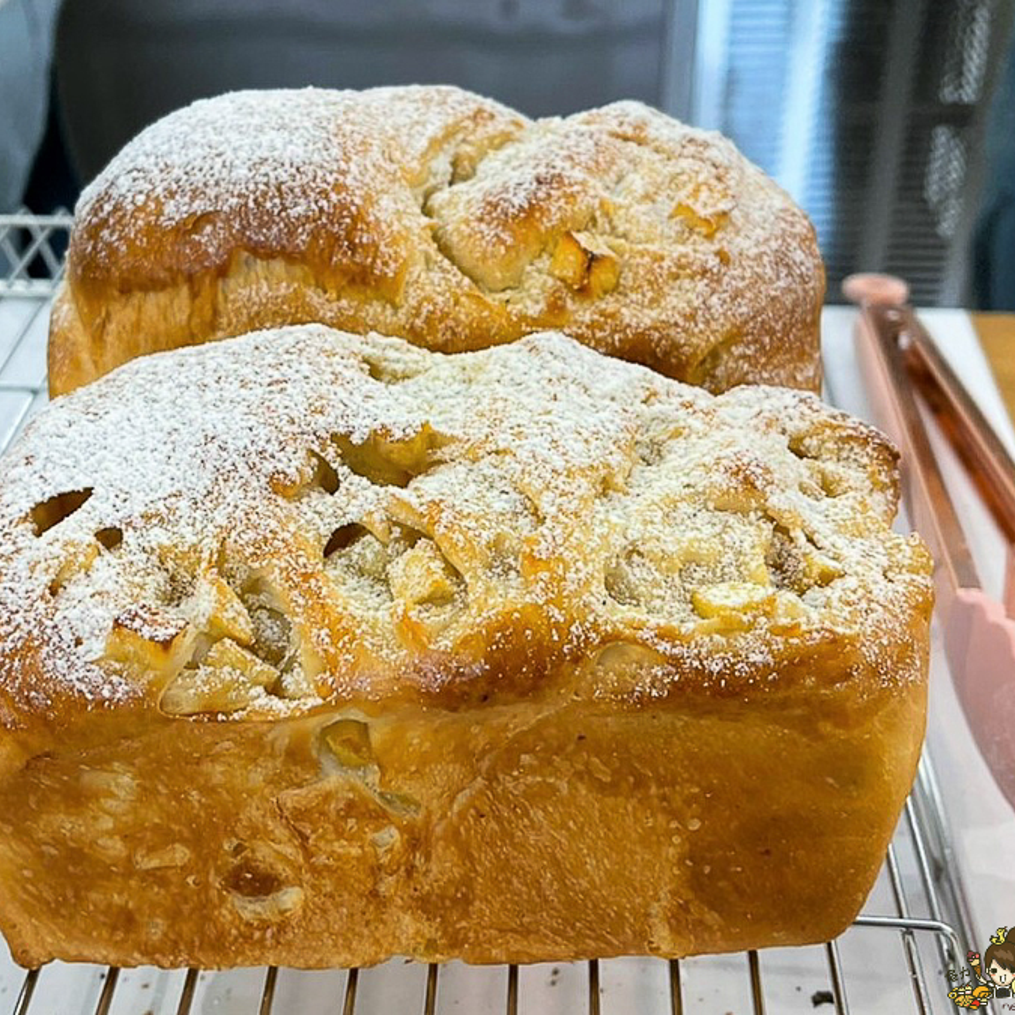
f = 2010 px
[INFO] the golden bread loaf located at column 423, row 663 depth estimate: 34.0 cm
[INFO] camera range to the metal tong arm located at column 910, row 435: 51.1 cm
